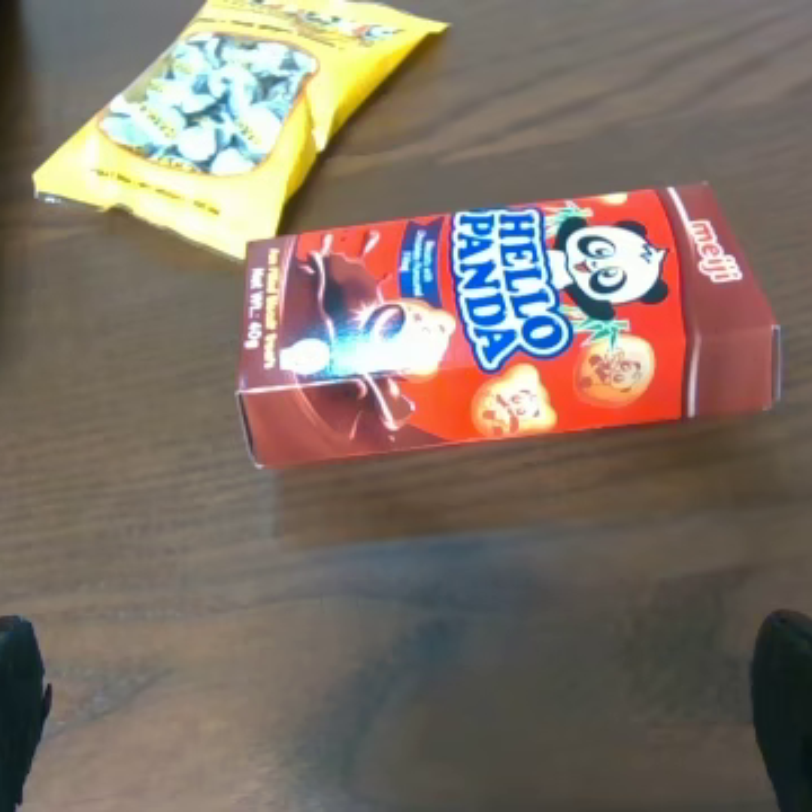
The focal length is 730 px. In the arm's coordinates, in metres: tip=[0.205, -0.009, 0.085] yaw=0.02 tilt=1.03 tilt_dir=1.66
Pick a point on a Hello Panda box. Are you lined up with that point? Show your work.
Hello Panda box: pixel (551, 316)
Where the gripper would land if lowered vertically: (437, 775)
Offset right in the picture ~ 0.036 m
Offset up in the picture ~ 0.102 m
Picture right, in the arm's axes = (cos(yaw), sin(yaw)) = (cos(0.02), sin(0.02)) = (1.000, 0.020)
Picture up, in the arm's axes = (-sin(yaw), cos(yaw)) = (-0.020, 1.000)
Move = offset right * picture right + offset up * picture up = 0.036 * (1.000, 0.020) + 0.102 * (-0.020, 1.000) = (0.034, 0.103) m
Target = tip + move = (0.205, -0.009) + (0.034, 0.103) = (0.239, 0.094) m
Distance to move = sqrt(0.034**2 + 0.103**2) = 0.108 m
Lined up (within 0.02 m)? 0.108 >= 0.02, so no
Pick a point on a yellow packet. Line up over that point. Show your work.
Yellow packet: pixel (195, 154)
Where the gripper would land if lowered vertically: (437, 775)
Offset right in the picture ~ -0.083 m
Offset up in the picture ~ 0.212 m
Picture right, in the arm's axes = (cos(yaw), sin(yaw)) = (cos(0.02), sin(0.02)) = (1.000, 0.020)
Picture up, in the arm's axes = (-sin(yaw), cos(yaw)) = (-0.020, 1.000)
Move = offset right * picture right + offset up * picture up = -0.083 * (1.000, 0.020) + 0.212 * (-0.020, 1.000) = (-0.087, 0.210) m
Target = tip + move = (0.205, -0.009) + (-0.087, 0.210) = (0.118, 0.201) m
Distance to move = sqrt((-0.087)**2 + 0.210**2) = 0.227 m
Lined up already (within 0.02 m)? 0.227 >= 0.02, so no
